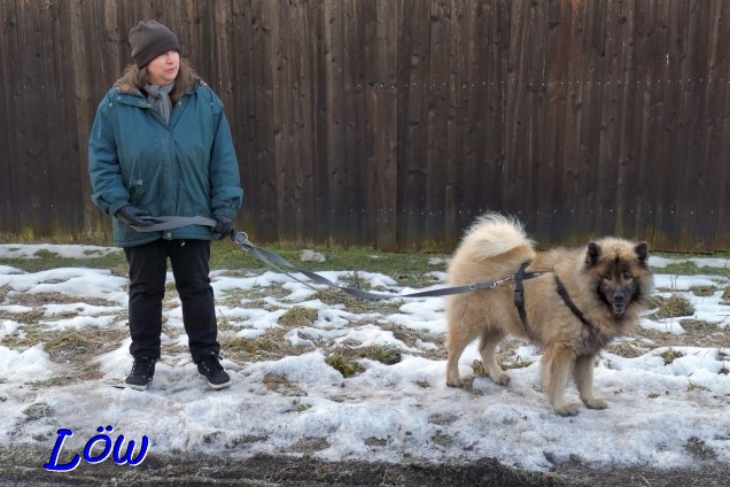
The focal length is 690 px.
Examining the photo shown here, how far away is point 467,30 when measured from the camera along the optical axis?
7039mm

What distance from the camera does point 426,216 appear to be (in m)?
7.44

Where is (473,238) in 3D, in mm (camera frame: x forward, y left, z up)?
(4410, -696, 33)

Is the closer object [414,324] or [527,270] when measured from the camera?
[527,270]

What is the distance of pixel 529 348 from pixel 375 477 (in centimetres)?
210

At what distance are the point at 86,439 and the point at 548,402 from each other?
103 inches

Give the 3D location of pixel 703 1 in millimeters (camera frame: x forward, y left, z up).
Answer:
(6754, -3323, 2375)

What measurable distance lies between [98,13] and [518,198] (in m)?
4.95

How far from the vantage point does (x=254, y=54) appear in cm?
734

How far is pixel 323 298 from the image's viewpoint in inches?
240

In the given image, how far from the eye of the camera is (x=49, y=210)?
7855mm

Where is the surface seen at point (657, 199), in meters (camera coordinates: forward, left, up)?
(7.11, -3.02, 0.46)

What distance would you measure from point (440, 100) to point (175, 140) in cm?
385

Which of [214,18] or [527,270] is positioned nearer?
[527,270]

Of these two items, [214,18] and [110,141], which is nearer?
[110,141]

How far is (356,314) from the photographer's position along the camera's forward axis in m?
5.77

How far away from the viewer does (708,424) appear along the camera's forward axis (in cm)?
368

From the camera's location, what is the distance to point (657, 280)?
641cm

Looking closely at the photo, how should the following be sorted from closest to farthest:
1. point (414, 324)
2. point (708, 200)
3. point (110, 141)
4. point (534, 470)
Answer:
1. point (534, 470)
2. point (110, 141)
3. point (414, 324)
4. point (708, 200)

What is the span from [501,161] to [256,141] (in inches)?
104

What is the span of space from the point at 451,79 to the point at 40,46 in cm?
451

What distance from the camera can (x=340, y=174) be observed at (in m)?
7.46

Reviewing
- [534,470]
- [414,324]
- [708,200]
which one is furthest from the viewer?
[708,200]
